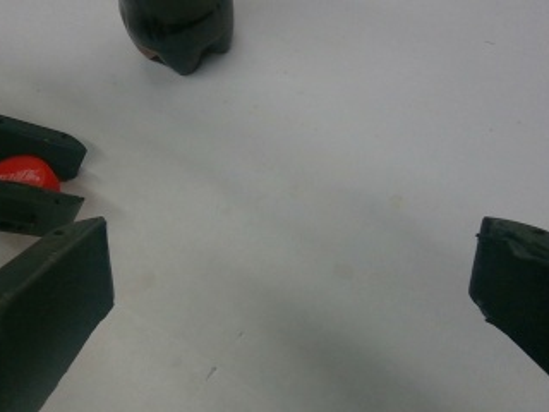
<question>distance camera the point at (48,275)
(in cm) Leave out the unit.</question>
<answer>6.5</answer>
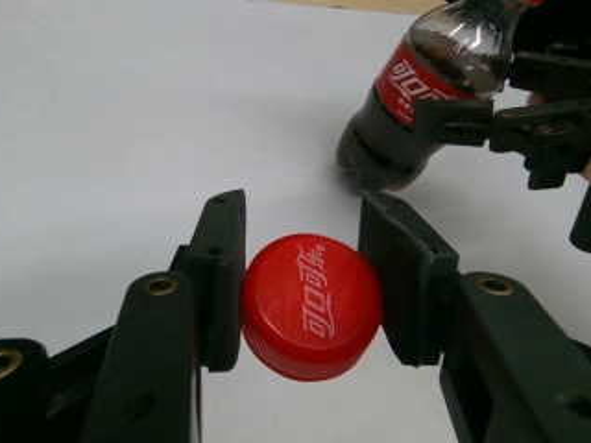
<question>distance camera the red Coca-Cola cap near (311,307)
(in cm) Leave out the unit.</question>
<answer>8.6</answer>
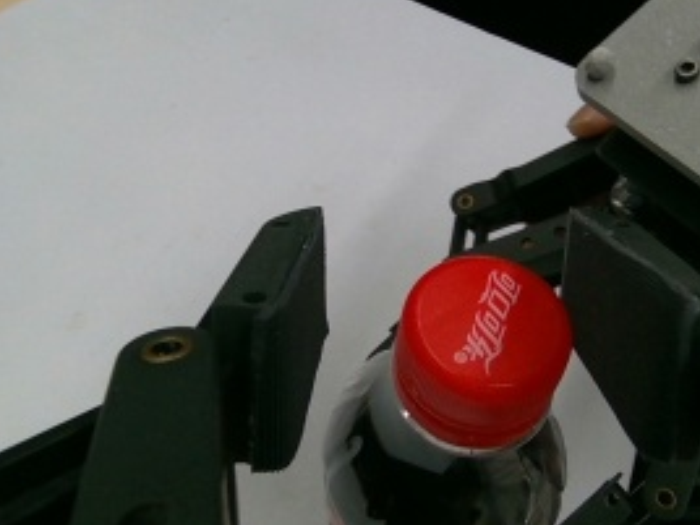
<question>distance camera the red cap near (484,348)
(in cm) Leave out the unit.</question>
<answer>10.2</answer>
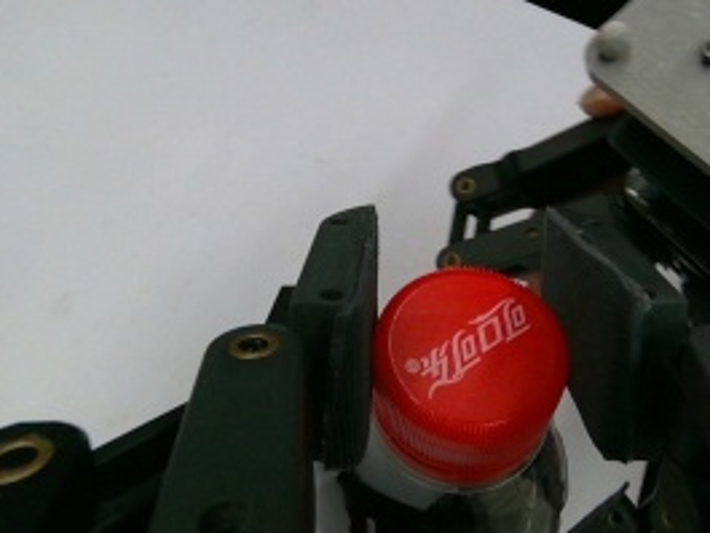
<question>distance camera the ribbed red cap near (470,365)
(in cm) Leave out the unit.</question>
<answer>8.5</answer>
